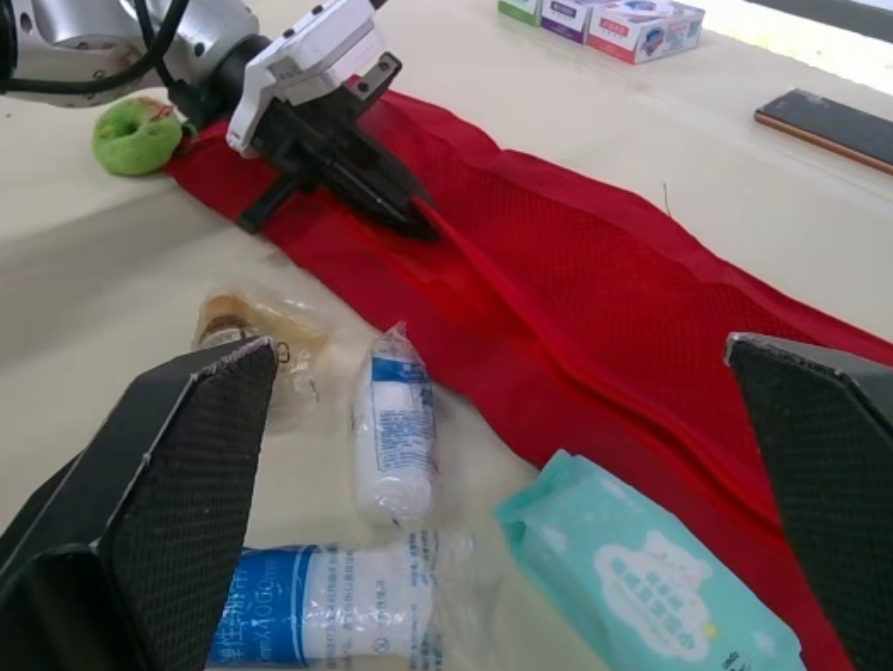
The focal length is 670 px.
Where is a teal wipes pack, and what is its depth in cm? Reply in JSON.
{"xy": [703, 654], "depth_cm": 18.6}
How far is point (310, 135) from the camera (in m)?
0.33
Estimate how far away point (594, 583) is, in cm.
20.3
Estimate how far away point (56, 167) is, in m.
0.41
